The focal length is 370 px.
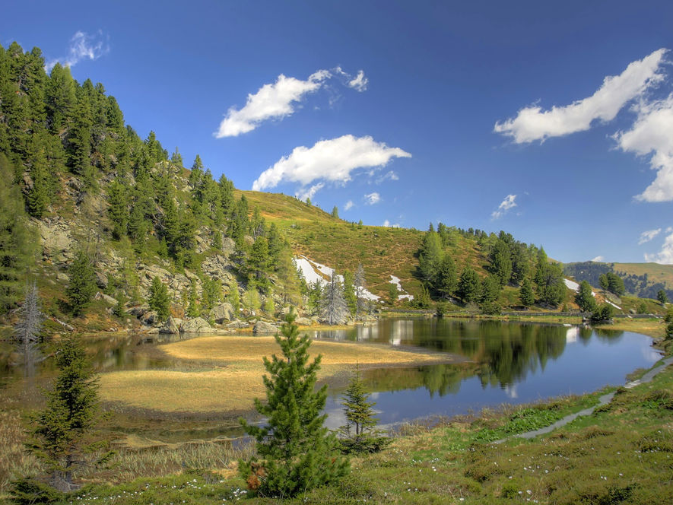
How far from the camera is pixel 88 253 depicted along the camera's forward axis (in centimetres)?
7055

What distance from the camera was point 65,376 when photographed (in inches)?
506

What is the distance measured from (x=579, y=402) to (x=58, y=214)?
8763cm

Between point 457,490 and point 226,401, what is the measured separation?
20195 millimetres

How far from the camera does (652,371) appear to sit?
35.9 metres

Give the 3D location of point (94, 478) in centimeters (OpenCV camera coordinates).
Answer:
(-953, 888, 1428)

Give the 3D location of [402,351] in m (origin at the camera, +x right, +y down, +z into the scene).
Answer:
(9.35, 14.15, 53.20)

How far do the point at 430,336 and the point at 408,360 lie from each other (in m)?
27.2

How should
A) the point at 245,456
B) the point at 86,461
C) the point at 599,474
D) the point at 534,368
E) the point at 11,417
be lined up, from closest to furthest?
the point at 599,474 < the point at 86,461 < the point at 245,456 < the point at 11,417 < the point at 534,368

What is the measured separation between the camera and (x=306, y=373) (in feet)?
37.0

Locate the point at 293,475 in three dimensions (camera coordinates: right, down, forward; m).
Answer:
(-1.20, 6.24, 10.34)

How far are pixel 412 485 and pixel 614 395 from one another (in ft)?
70.0

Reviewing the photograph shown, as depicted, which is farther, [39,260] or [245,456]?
[39,260]

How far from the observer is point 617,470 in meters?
11.0

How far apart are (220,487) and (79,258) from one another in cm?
6599

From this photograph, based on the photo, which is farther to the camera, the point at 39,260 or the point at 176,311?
the point at 176,311

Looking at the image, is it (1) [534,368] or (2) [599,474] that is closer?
(2) [599,474]

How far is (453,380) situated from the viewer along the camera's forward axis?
3698 cm

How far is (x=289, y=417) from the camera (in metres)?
10.5

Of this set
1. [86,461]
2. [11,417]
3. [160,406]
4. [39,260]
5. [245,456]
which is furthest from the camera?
[39,260]

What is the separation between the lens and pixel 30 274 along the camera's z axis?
5825 cm

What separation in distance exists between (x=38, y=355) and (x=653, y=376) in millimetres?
61098

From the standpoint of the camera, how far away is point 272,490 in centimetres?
1037
